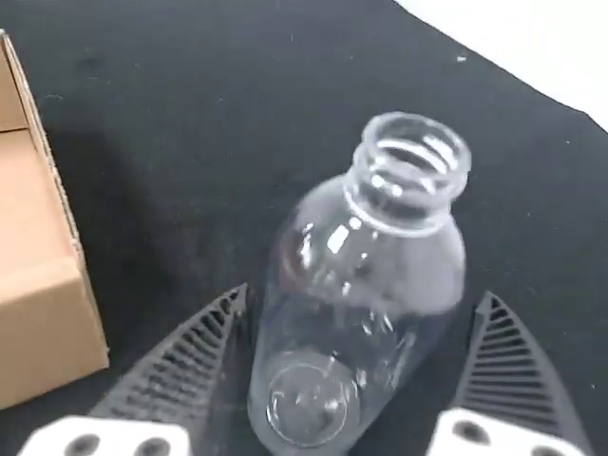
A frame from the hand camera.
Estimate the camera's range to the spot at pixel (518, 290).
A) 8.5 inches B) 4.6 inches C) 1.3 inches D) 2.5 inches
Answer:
A) 8.5 inches
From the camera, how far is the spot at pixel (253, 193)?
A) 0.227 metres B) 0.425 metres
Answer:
A) 0.227 metres
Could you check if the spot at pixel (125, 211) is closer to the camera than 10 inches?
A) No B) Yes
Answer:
B) Yes
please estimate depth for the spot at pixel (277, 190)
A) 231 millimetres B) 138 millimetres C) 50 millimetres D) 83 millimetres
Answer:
A) 231 millimetres
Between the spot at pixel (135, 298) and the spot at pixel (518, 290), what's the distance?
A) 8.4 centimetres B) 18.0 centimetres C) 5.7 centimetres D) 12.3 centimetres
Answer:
B) 18.0 centimetres
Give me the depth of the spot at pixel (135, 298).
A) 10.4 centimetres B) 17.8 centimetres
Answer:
B) 17.8 centimetres
